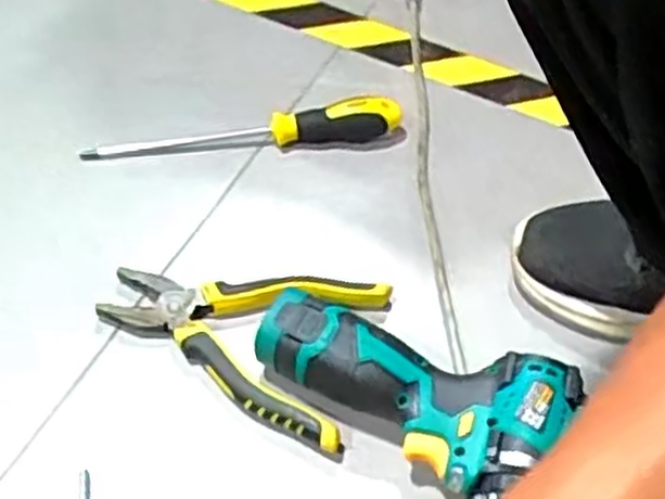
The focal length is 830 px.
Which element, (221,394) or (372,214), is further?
(372,214)

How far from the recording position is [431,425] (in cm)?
48.4

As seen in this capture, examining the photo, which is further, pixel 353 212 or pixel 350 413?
pixel 353 212

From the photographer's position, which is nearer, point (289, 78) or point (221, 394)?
point (221, 394)

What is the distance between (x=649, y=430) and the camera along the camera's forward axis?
0.829 ft

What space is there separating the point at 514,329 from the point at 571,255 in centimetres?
6.4

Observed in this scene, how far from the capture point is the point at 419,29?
2.480 feet

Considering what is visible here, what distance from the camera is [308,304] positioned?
0.52 m

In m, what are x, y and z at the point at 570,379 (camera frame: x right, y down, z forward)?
(0.138, 0.076, 0.480)

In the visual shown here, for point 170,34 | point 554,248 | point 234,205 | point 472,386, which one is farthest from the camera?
point 170,34

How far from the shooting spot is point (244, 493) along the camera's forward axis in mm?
500

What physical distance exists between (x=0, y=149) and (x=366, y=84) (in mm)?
290

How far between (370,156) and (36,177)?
25.5 centimetres

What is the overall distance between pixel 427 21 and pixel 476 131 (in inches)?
5.46

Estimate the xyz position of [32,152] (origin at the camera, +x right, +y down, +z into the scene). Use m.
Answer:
(-0.229, -0.074, 0.648)

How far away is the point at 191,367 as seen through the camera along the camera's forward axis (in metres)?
0.54

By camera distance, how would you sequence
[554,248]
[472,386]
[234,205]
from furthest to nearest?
[234,205] > [554,248] > [472,386]

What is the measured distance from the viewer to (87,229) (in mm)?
650

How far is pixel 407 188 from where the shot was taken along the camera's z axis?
657 millimetres

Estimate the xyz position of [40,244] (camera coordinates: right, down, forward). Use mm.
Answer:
(-218, -4, 636)

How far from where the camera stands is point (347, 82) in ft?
2.31

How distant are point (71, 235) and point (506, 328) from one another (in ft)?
1.09

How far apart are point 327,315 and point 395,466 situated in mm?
101
